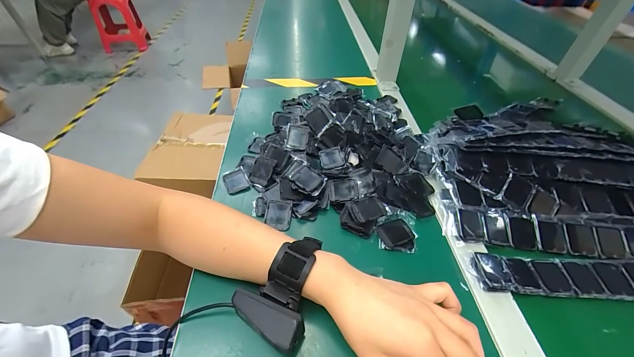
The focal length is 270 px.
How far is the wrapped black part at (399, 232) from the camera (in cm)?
33.5
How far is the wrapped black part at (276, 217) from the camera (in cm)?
35.1
